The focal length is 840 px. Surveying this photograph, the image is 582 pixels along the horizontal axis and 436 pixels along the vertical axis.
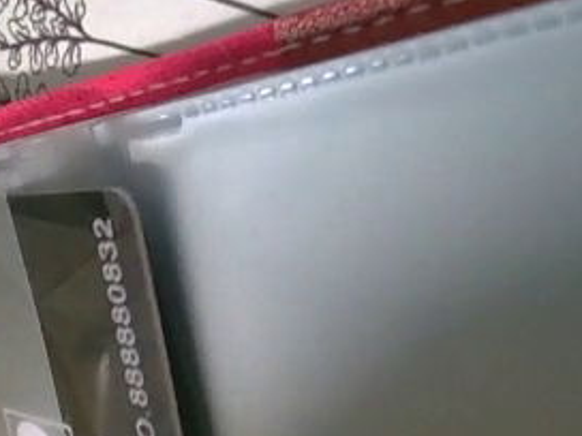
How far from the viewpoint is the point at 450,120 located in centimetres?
7.1

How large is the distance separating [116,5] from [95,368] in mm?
40

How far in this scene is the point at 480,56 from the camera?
6.8 centimetres

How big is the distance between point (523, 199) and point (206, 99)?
0.104ft

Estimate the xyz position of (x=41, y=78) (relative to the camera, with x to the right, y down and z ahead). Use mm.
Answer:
(-30, -17, 100)

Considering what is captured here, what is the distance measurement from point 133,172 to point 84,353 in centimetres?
2.2

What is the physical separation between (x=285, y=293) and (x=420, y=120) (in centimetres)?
2.2

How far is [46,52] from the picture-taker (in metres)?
0.098

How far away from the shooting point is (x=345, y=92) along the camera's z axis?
75 mm

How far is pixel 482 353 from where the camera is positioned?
0.074 m

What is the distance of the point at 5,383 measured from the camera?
10.6 centimetres

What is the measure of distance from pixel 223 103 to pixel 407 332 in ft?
0.091

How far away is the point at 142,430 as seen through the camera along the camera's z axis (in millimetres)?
92

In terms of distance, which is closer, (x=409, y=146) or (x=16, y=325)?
(x=409, y=146)

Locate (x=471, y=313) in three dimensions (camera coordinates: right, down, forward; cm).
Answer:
(1.5, 0.8, 7.3)

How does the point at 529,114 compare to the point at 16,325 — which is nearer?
the point at 529,114

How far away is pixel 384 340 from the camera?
0.257 ft

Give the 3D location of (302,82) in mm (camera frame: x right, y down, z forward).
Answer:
(1, -12, 77)

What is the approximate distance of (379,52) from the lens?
0.073m

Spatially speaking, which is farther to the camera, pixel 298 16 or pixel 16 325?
pixel 16 325
